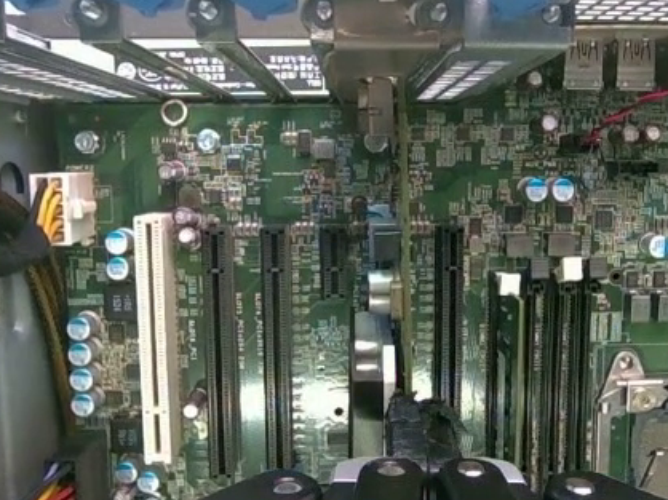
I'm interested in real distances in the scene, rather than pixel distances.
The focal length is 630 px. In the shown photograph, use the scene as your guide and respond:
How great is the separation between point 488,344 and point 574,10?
0.14m

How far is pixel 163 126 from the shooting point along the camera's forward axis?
0.22 metres

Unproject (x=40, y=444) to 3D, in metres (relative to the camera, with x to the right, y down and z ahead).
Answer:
(-0.101, 0.067, 0.228)

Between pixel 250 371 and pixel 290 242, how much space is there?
4.9 centimetres

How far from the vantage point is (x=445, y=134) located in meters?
0.22

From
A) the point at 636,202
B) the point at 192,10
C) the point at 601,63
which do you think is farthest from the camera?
the point at 636,202

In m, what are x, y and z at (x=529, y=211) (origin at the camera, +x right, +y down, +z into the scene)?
(0.071, -0.014, 0.222)

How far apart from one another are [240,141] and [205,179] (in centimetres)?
1.8

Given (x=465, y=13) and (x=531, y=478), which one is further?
(x=531, y=478)

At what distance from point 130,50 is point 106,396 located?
149 mm

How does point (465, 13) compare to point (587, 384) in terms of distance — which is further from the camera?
point (587, 384)

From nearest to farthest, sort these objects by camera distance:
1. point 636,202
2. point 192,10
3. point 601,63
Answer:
1. point 192,10
2. point 601,63
3. point 636,202

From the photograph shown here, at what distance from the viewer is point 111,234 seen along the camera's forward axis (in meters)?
0.22

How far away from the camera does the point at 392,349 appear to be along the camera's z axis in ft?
0.54

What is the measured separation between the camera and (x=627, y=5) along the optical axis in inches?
6.25

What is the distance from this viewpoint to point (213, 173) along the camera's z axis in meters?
0.22

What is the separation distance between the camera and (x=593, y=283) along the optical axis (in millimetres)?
212

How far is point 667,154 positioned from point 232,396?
18.0 cm

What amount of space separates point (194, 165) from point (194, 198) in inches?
0.46

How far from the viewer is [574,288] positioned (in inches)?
8.50

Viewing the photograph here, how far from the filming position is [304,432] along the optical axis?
0.771ft

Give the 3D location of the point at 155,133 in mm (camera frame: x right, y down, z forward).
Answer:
(-62, -41, 223)

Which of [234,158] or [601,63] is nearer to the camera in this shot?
[601,63]
